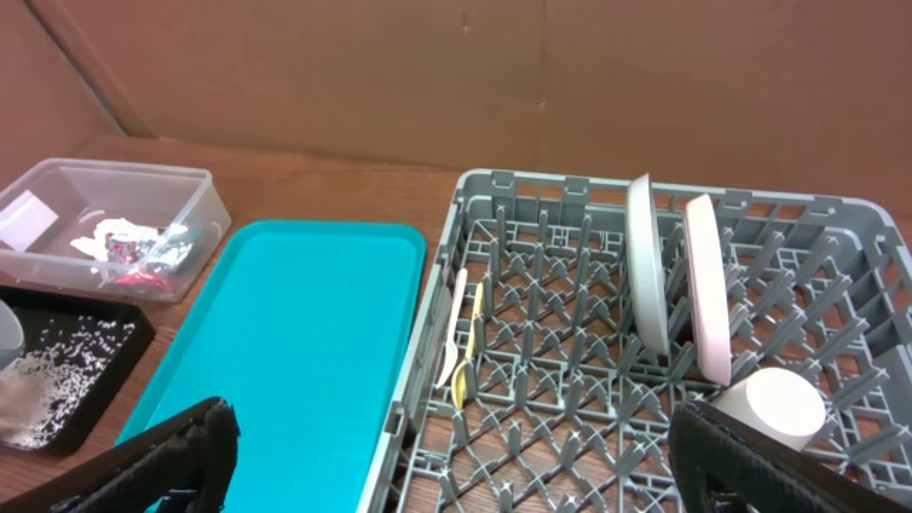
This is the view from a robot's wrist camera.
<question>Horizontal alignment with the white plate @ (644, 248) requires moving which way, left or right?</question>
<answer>right</answer>
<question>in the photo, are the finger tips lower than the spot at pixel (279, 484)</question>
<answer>no</answer>
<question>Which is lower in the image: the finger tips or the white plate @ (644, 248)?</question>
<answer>the finger tips</answer>
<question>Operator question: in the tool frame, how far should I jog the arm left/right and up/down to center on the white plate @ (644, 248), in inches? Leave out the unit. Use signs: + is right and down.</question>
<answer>[6.4, 3.4]</answer>
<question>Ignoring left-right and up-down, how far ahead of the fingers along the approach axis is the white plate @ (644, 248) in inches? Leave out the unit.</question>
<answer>11.3</answer>
